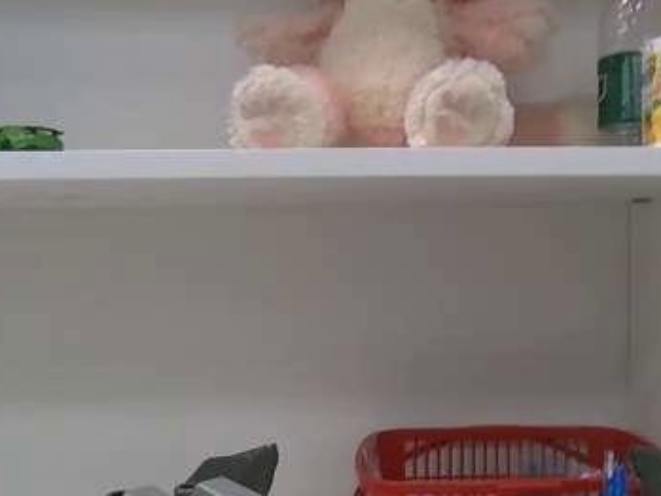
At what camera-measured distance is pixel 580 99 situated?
64.4cm

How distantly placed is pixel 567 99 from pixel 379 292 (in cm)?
24.6

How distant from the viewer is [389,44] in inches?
22.63

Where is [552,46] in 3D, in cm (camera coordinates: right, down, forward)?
(21.0, -19.1, 69.5)

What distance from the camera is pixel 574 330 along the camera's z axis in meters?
0.69

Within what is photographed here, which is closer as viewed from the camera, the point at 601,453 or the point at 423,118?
the point at 423,118

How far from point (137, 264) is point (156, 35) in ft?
0.71

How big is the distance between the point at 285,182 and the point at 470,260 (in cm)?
25.3

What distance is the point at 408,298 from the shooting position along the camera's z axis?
2.305 ft

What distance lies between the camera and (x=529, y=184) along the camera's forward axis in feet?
1.70

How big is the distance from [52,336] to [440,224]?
0.38 meters

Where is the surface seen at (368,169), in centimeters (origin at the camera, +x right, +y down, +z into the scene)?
(2.5, -4.9, 47.1)

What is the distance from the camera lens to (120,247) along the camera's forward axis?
731 millimetres

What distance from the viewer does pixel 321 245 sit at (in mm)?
711

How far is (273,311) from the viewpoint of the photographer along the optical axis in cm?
71.5

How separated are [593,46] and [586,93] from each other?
1.82 inches

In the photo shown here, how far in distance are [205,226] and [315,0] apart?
0.751 feet

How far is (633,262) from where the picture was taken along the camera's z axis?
672 mm

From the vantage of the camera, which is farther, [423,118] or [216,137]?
[216,137]

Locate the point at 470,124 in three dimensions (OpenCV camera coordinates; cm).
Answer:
(9.2, -8.1, 48.5)
